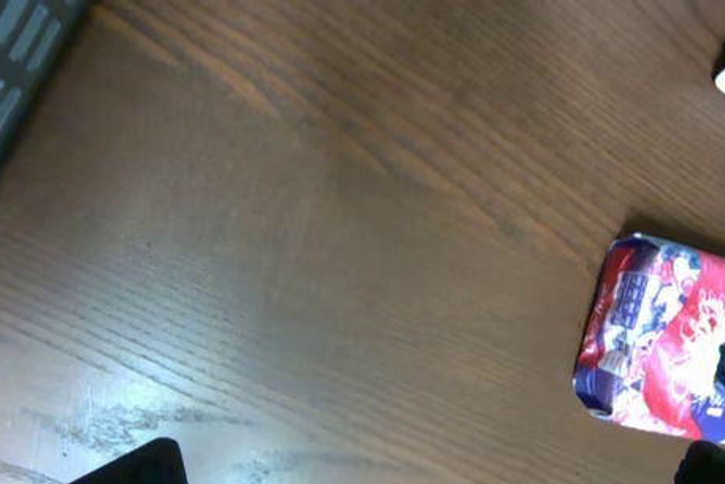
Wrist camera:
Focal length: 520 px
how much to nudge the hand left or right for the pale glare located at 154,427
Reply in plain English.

Maybe 16.4 cm left.

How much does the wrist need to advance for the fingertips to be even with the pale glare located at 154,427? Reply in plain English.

16.9 cm ahead.

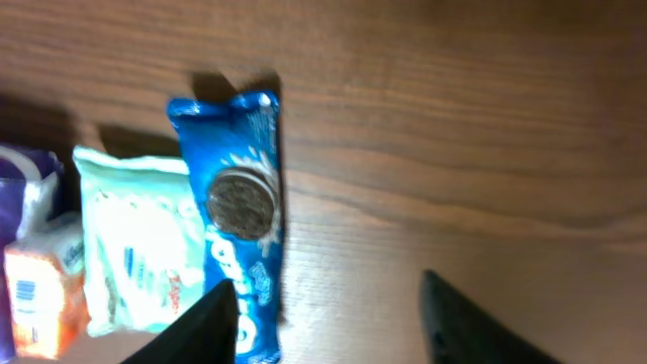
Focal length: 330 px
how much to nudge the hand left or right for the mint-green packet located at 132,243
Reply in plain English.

Maybe 11.1 cm left.

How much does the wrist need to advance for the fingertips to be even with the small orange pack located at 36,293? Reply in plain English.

6.6 cm ahead.

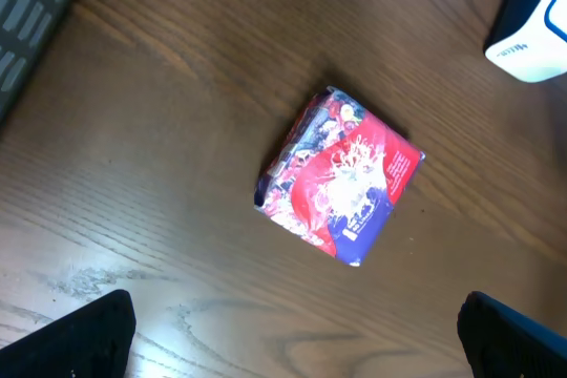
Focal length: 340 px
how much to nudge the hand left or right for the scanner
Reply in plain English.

Maybe 27.2 cm right.

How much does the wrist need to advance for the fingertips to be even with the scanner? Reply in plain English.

32.3 cm ahead.

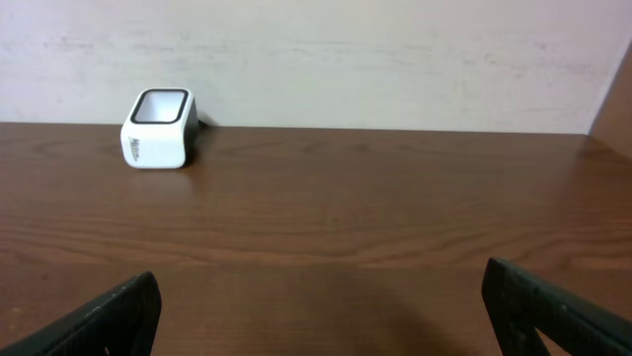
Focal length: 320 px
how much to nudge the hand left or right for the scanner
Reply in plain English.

Maybe 21.1 cm left.

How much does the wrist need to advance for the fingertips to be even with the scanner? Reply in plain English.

34.5 cm ahead.

